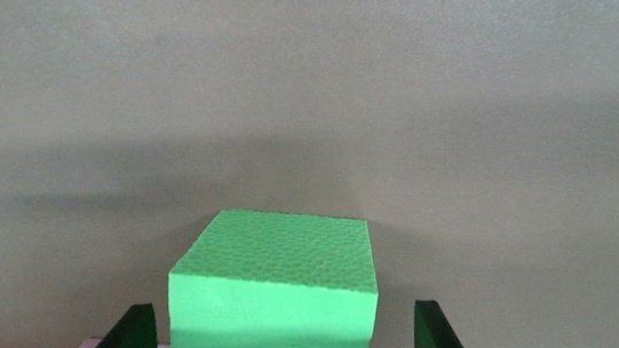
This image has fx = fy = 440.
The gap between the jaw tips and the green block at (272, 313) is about 5 cm.
